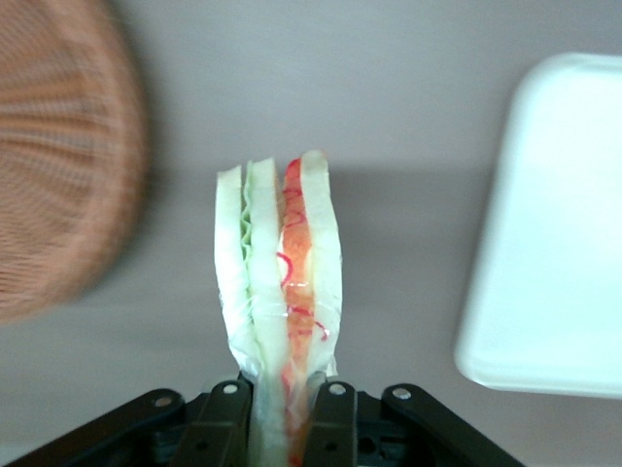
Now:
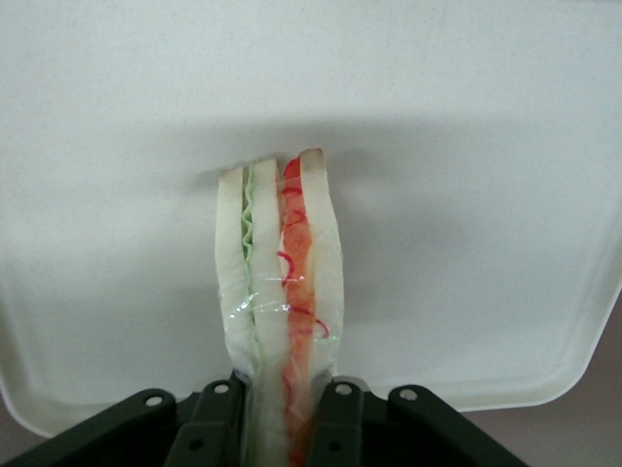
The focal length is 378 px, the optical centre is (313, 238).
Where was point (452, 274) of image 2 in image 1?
out of view
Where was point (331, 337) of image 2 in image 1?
moved
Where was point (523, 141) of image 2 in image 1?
out of view
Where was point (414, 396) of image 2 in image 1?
on the gripper
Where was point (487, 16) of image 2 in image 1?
out of view
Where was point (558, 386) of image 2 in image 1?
out of view
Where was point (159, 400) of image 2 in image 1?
on the gripper
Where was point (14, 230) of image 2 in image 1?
[508, 231]
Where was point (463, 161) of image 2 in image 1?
out of view
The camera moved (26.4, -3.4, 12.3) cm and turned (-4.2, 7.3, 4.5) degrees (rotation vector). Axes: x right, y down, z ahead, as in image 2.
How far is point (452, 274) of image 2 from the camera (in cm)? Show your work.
Match in image 1: out of view, so can't triangulate
Depth by eye ≈ 23.3 cm
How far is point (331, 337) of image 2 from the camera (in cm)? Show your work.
Match in image 1: it moved, so can't triangulate
Depth by eye ≈ 12.8 cm
